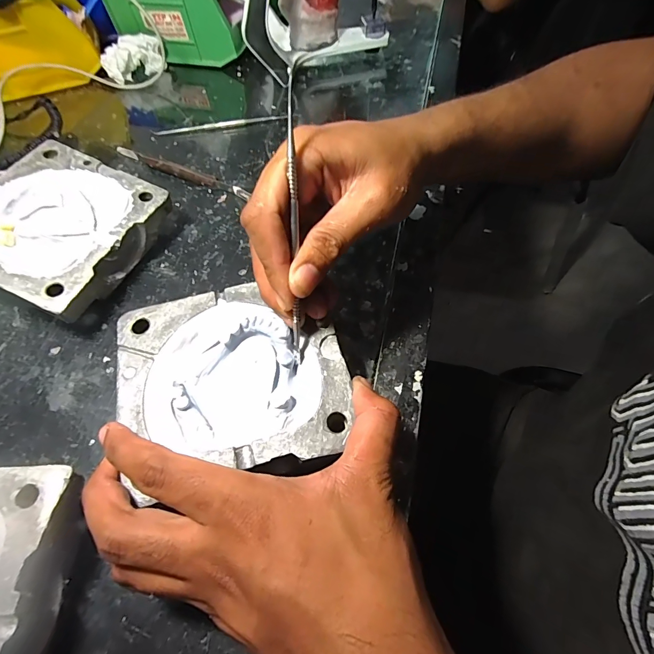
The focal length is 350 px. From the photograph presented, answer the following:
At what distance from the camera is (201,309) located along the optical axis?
0.726 feet

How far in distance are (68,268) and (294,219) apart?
0.600 feet

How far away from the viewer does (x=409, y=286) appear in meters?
0.28

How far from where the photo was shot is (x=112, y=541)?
14.3 cm

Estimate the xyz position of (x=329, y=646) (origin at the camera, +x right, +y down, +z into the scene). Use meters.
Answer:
(0.001, 0.112, 0.125)

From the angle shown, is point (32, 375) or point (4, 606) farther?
point (32, 375)

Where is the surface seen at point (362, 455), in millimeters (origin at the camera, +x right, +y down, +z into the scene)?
(16, 60, 165)

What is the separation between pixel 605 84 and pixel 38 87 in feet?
2.01

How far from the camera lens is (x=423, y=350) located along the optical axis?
250 mm

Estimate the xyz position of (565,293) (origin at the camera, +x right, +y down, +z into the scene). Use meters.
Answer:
(0.806, -0.113, 1.199)

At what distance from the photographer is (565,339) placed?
113.3 cm

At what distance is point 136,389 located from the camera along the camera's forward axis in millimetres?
199

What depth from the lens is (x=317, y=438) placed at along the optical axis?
0.597 ft

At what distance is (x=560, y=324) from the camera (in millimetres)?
1183

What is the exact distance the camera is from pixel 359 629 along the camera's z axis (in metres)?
0.12

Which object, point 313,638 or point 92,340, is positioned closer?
point 313,638

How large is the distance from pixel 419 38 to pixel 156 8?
343mm

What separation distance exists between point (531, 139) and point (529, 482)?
0.893 feet

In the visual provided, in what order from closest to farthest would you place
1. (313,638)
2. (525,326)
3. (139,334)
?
(313,638), (139,334), (525,326)

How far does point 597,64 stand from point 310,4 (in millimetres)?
316

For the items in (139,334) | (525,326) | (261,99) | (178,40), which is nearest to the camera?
(139,334)

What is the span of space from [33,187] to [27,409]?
16.7 centimetres

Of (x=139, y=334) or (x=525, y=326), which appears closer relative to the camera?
(x=139, y=334)
